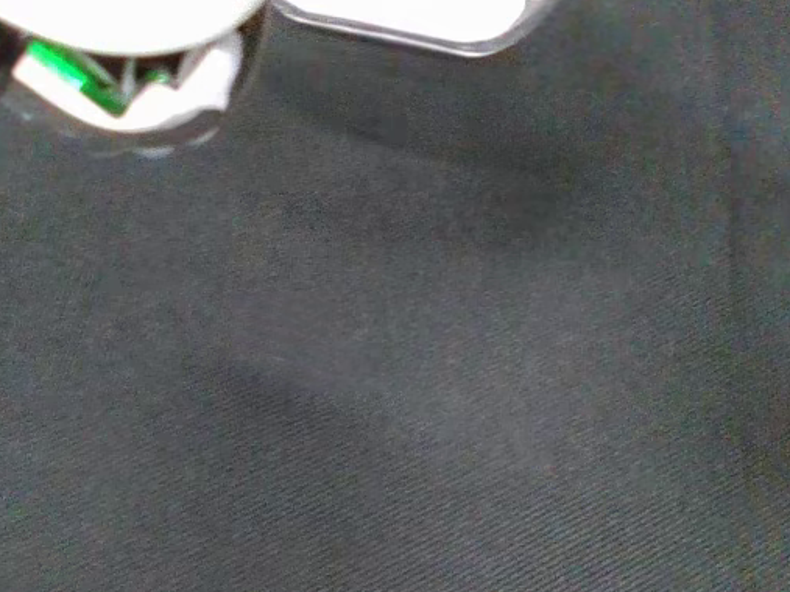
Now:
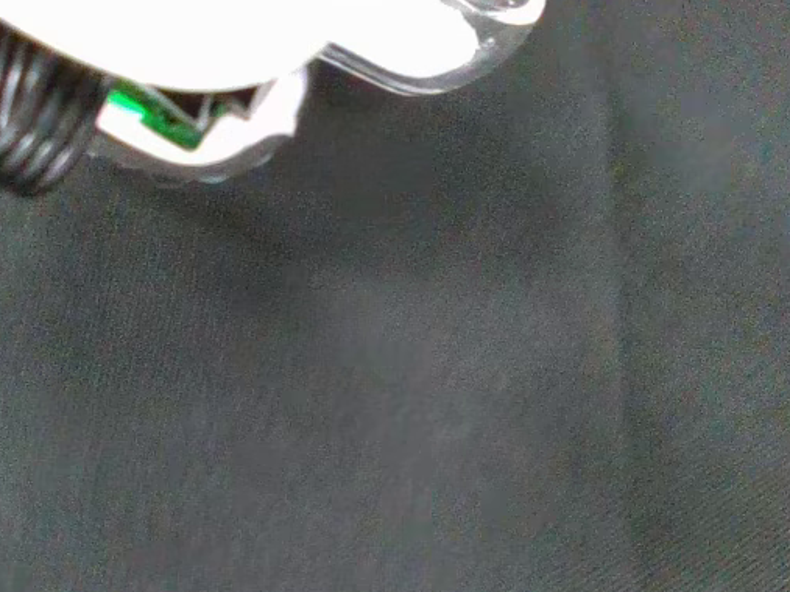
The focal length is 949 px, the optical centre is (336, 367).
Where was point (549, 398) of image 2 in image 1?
[655, 304]
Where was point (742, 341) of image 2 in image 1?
out of view
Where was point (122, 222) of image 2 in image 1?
[293, 189]
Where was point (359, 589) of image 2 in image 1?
[487, 458]
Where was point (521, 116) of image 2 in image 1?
[633, 61]
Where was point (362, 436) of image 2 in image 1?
[488, 343]
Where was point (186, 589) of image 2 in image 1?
[352, 458]
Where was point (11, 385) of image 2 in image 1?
[220, 316]
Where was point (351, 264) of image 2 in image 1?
[478, 205]
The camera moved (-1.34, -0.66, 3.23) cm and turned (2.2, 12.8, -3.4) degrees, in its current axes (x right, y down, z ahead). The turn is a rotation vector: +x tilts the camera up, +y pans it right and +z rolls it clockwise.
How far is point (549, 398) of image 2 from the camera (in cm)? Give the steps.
Match in image 1: (655, 304)
Lens distortion: small
With the camera's turn undone = (655, 304) rotated by (-2.2, -12.8, 3.4) degrees = (434, 355)
Parallax in x = 434 - 549 = -115 px
Pixels from centre = 434 - 336 = 98 px
Depth = (focal length * move right - pixels from centre * move ahead) / parallax = (949 * (-1.34) - 98 * 3.23) / (-115) = (-1271.66 - 316.54) / (-115) = -1588.2 / (-115) = 13.8 cm
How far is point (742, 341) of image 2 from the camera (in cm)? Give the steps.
Match in image 1: out of view, so can't triangulate
Estimated depth ~ 15.3 cm
